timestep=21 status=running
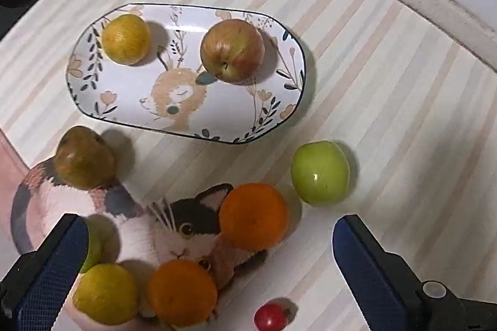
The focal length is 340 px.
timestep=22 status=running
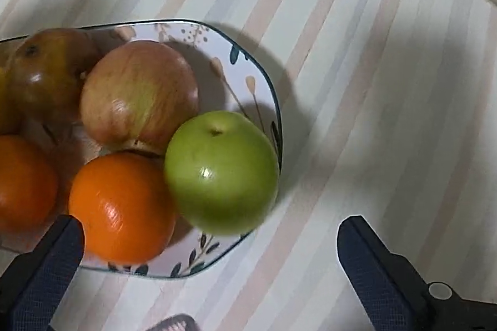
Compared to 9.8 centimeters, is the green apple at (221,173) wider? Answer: no
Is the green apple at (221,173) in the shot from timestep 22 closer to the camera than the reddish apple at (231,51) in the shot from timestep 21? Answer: yes
